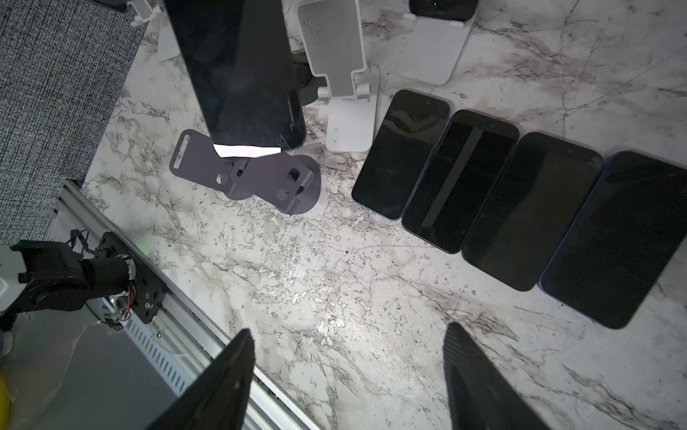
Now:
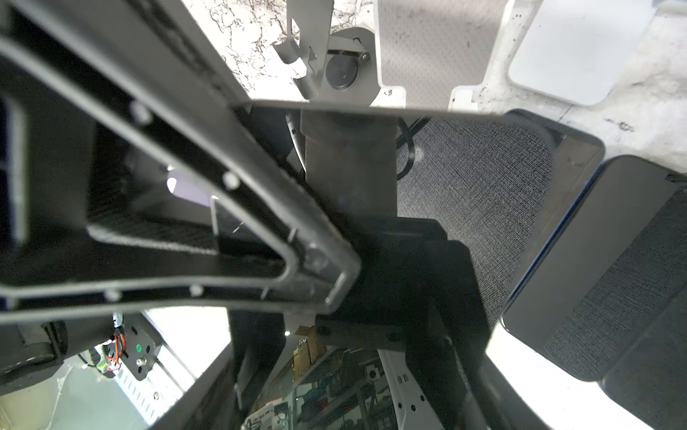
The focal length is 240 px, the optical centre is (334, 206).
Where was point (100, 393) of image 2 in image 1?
[110, 344]
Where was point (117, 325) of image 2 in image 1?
[131, 278]
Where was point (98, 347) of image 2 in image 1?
[113, 300]
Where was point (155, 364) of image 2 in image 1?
[159, 310]
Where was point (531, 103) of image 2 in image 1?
[413, 87]
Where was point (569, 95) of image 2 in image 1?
[431, 80]
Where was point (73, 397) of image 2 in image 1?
[85, 354]
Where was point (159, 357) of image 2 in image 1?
[163, 304]
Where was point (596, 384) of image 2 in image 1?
[461, 256]
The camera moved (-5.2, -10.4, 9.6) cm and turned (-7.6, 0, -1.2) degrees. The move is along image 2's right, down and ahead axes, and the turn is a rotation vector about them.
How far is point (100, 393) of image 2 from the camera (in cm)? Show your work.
Same point in image 1: (110, 344)
Lens distortion: small, but non-square pixels can throw off triangulation
Depth by eye ≈ 37.9 cm
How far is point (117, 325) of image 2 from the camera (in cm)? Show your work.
Same point in image 1: (131, 278)
Lens distortion: small, but non-square pixels can throw off triangulation
Depth by eye ≈ 34.8 cm
